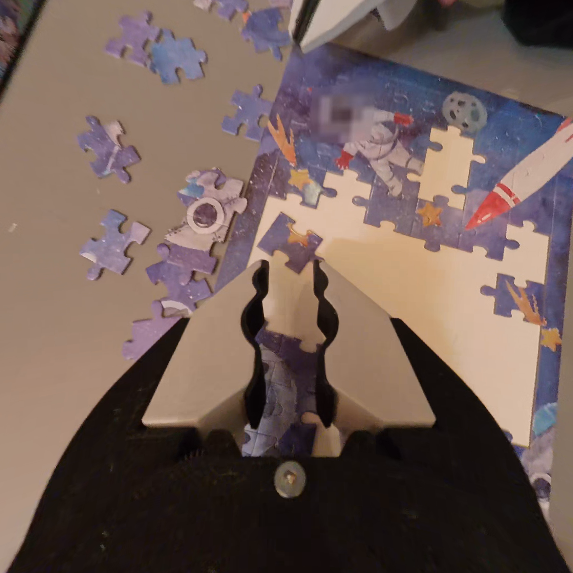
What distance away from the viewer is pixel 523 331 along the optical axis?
0.165 metres

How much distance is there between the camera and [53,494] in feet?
0.170

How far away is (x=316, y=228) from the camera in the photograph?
17.2 centimetres

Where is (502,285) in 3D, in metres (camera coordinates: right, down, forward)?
(0.140, -0.001, 0.170)

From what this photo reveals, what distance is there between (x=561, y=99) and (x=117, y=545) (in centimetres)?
33.3

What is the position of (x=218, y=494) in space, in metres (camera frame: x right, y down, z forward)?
(-0.012, 0.037, 0.048)

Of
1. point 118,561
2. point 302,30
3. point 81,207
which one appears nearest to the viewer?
point 118,561

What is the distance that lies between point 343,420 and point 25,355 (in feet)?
0.569

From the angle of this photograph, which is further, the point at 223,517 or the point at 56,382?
the point at 56,382

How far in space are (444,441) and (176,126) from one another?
8.31 inches

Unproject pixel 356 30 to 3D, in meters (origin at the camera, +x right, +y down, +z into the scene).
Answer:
(0.052, -0.186, 0.201)

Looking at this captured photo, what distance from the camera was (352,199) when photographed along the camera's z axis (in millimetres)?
177

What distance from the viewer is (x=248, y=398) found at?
0.228 ft

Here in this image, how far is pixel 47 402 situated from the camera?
14.6 centimetres

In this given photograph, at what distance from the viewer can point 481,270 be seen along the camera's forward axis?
6.76 inches

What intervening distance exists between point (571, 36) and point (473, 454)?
0.312m

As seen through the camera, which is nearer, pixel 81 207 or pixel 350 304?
pixel 350 304

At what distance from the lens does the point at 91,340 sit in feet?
0.503

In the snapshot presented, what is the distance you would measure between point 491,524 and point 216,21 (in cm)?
28.3

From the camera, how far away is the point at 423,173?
18.2 cm

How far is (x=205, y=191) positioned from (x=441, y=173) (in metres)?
0.157

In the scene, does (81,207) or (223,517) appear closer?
(223,517)

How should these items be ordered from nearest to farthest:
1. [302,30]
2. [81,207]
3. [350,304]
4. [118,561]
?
[118,561], [350,304], [302,30], [81,207]
